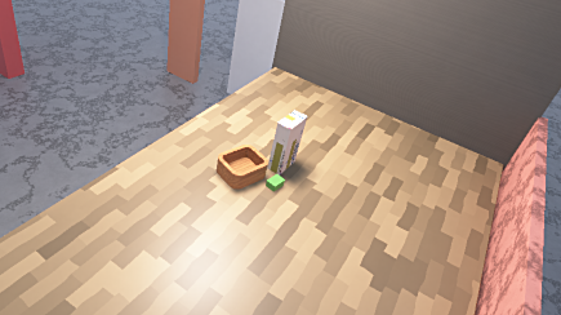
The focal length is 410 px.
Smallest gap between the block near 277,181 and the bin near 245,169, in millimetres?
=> 18 mm
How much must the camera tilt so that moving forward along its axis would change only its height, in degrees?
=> 52 deg
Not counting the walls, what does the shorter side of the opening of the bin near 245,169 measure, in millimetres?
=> 63 mm
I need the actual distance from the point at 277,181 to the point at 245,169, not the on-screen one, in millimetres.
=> 77 mm
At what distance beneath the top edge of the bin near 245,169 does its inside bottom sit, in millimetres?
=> 31 mm
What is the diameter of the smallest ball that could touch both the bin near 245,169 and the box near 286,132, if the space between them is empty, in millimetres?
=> 15 mm
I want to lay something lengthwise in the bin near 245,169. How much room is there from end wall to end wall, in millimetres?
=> 77 mm
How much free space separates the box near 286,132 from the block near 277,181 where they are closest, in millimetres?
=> 16 mm
